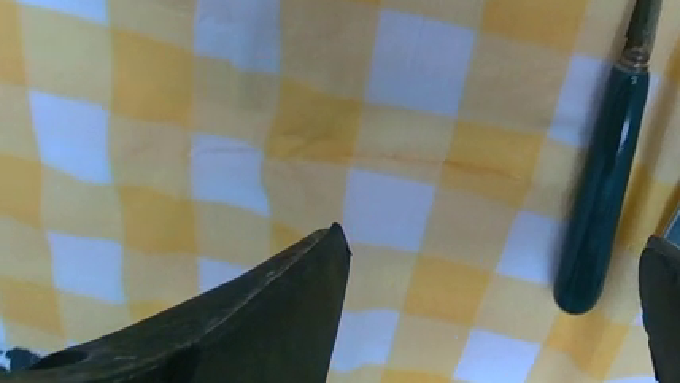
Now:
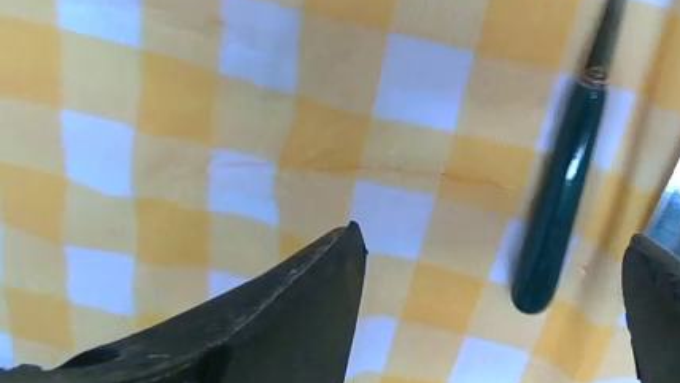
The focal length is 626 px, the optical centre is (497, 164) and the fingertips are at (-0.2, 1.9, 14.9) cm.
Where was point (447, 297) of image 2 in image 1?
[452, 290]
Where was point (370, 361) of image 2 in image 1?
[372, 353]
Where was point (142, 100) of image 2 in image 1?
[114, 81]
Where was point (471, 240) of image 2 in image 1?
[476, 232]
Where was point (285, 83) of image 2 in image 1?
[267, 64]
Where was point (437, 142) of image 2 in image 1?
[437, 129]
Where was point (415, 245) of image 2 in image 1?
[416, 237]
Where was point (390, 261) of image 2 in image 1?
[389, 253]
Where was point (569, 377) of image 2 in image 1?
[581, 371]
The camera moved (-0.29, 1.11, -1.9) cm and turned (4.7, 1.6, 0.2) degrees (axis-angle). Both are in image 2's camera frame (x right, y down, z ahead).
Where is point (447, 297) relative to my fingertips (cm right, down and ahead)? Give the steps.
Match in image 1: (452, 290)
Lens distortion: small
Corrected for the turn = (452, 290) rotated by (-4.7, -1.6, -0.2) degrees = (434, 345)
Parallax in y = 345 - 297 = 48 px
Pixels from centre = 345 - 164 = 181 px
Depth = (focal length · move down - pixels from centre · move ahead) / parallax = (626 · 1.11 - 181 · (-1.9)) / 48 = (694.86 - (-343.9)) / 48 = 1038.76 / 48 = 21.6 cm
Right of the camera = (x - centre x) · depth / focal length = (447 - 497) · 21.6 / 626 = -1.7 cm
Down from the camera = (y - centre y) · depth / focal length = (297 - 164) · 21.6 / 626 = 4.6 cm
Offset = (right, down, depth) - fingertips = (-1.7, 4.6, 21.6) - (-0.2, 1.9, 14.9) = (-1.5, 2.7, 6.7) cm
Would the fingertips close on that exact spot? no
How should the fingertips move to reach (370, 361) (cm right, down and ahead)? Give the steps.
Match in image 1: (372, 353)
Lens distortion: small
Corrected for the turn = (372, 353) rotated by (-4.7, -1.6, -0.2) degrees = (351, 412)
Parallax in y = 412 - 361 = 51 px
Pixels from centre = 412 - 164 = 248 px
Depth = (focal length · move down - pixels from centre · move ahead) / parallax = (626 · 1.11 - 248 · (-1.9)) / 51 = (694.86 - (-471.2)) / 51 = 1166.06 / 51 = 22.9 cm
Right of the camera = (x - centre x) · depth / focal length = (370 - 497) · 22.9 / 626 = -4.6 cm
Down from the camera = (y - centre y) · depth / focal length = (361 - 164) · 22.9 / 626 = 7.2 cm
Offset = (right, down, depth) - fingertips = (-4.6, 7.2, 22.9) - (-0.2, 1.9, 14.9) = (-4.4, 5.3, 8.0) cm
Would the fingertips close on that exact spot? no
